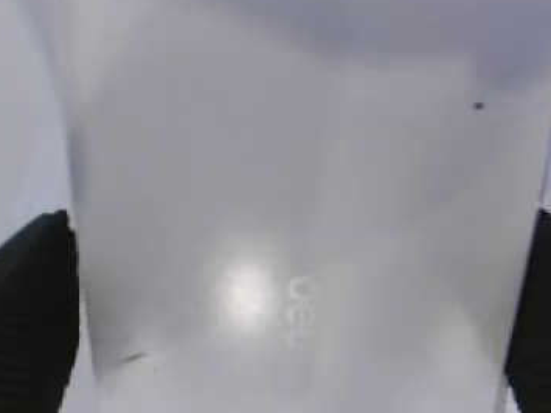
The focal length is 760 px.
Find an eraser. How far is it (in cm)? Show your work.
Pixel: (306, 65)
Edge pixels: (72, 156), (545, 156)
Size in the image = 545 - 72 = 473 px
True size ≈ 6.5 cm
Distance = focal length * true size / size in the image = 760 * 6.5 / 473 = 10.4 cm
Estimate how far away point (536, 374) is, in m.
0.105
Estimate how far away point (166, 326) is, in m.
0.114
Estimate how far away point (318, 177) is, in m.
0.105
